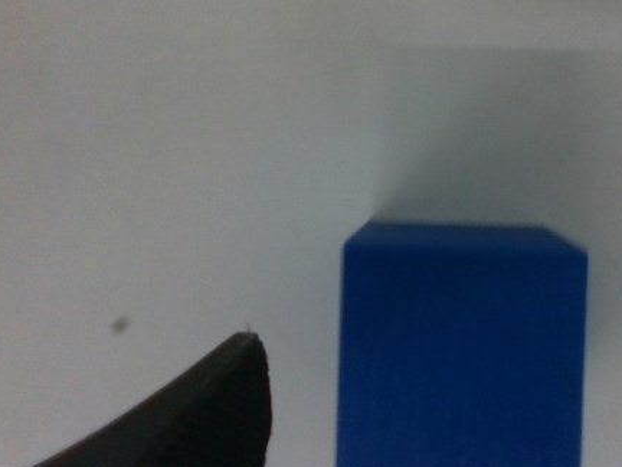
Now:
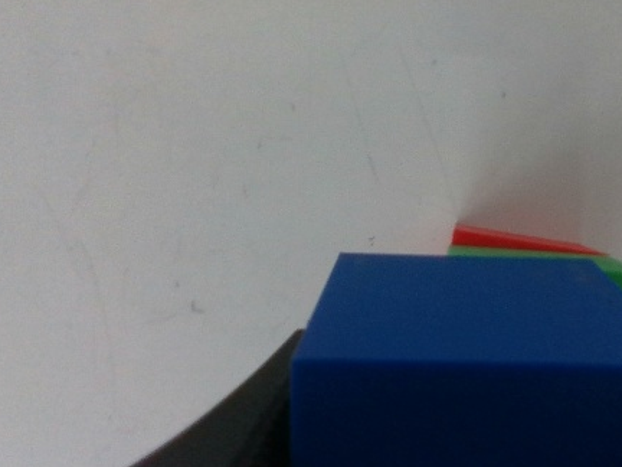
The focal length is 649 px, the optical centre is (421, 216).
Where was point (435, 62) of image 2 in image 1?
out of view
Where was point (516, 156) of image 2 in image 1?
out of view
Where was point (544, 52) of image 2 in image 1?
out of view
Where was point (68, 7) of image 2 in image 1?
out of view
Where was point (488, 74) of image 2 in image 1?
out of view
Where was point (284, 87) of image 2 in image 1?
out of view
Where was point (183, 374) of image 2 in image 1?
out of view
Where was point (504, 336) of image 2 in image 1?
on the gripper
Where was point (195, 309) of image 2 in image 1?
out of view
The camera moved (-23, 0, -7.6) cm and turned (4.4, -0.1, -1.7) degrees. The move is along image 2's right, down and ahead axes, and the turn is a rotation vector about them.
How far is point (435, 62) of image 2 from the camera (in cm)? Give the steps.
Same point in image 1: out of view, so can't triangulate
Estimated depth ≈ 24.8 cm
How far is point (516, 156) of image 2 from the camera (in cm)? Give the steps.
Same point in image 1: out of view, so can't triangulate
Estimated depth ≈ 24.8 cm
